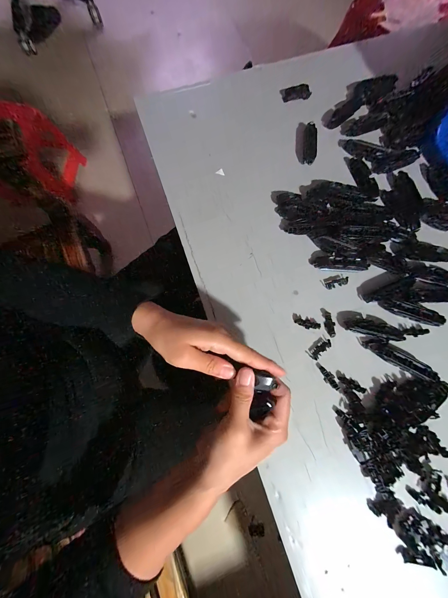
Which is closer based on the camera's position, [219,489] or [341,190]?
[219,489]

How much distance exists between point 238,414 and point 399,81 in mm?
609

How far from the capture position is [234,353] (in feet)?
0.738

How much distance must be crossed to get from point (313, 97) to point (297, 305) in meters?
0.382

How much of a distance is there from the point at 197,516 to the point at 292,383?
177 mm

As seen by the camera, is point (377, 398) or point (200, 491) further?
point (377, 398)

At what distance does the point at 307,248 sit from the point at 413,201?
191 mm

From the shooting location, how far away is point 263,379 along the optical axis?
0.738 feet

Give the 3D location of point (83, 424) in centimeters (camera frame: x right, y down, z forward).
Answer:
(-21.5, 19.2, 34.8)

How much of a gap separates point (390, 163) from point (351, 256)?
0.199 m

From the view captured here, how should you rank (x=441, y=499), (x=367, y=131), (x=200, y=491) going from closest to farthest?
(x=200, y=491), (x=441, y=499), (x=367, y=131)

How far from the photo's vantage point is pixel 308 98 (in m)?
0.406

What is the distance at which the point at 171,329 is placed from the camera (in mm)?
226

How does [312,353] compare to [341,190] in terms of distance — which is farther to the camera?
[341,190]

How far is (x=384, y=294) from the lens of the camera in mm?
328

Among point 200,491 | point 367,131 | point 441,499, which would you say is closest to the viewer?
point 200,491

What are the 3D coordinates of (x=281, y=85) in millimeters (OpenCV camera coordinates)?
(102, -376, 400)

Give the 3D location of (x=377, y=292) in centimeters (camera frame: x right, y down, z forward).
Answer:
(22.4, -1.0, 33.0)

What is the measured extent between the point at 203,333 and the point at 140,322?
67 mm

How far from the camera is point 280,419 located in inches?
8.60

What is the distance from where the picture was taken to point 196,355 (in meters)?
0.221

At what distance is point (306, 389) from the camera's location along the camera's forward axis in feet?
1.001

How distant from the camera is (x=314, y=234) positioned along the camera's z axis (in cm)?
34.1
